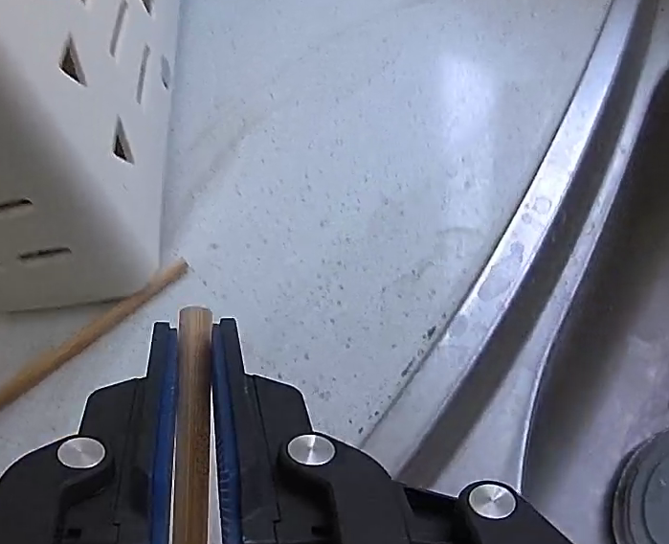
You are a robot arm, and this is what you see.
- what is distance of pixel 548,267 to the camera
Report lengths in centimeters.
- It's 18.1 centimeters away.
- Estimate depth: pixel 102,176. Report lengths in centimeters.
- I'd say 16.0 centimeters.
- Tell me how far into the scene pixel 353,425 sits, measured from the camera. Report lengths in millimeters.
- 163 millimeters, roughly.
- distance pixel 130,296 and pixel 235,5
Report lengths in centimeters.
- I get 17.6 centimeters.
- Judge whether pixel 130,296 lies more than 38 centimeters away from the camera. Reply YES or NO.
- NO
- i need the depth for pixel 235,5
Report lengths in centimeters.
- Close to 28.5 centimeters.
